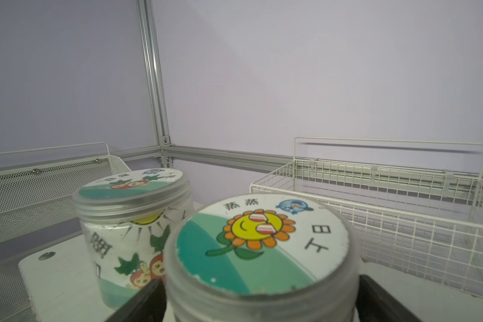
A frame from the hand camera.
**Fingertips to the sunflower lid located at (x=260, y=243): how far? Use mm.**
Around 28 millimeters, I'd say.

